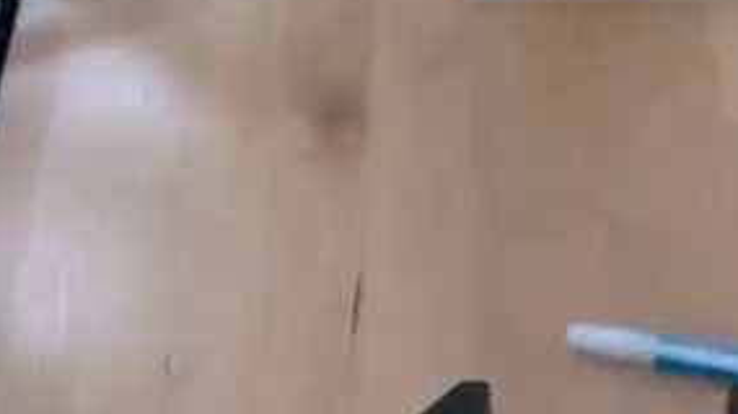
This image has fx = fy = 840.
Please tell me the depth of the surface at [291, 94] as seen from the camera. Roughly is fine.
Roughly 39 cm from the viewpoint.

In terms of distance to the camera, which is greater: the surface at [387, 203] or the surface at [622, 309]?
The surface at [387, 203] sits farther back.

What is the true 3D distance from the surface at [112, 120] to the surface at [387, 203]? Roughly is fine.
My estimate is 17 cm.

